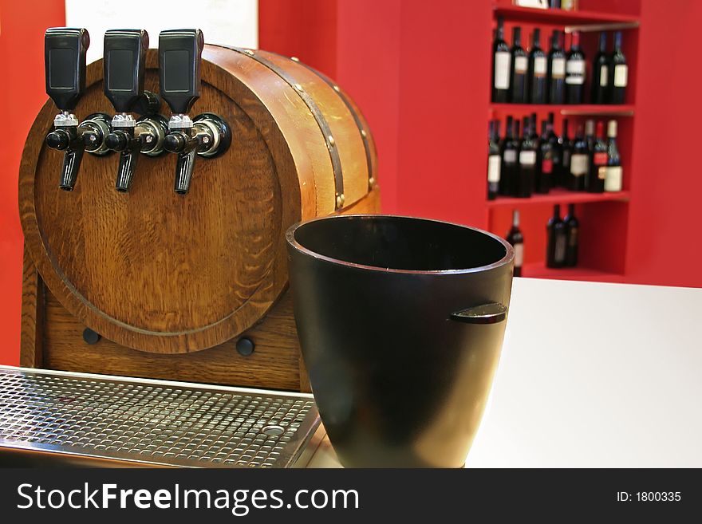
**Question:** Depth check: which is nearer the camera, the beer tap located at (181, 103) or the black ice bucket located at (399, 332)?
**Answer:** the black ice bucket

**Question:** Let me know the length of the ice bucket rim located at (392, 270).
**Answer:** 0.23m

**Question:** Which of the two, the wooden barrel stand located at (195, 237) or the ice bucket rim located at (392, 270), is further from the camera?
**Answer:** the wooden barrel stand

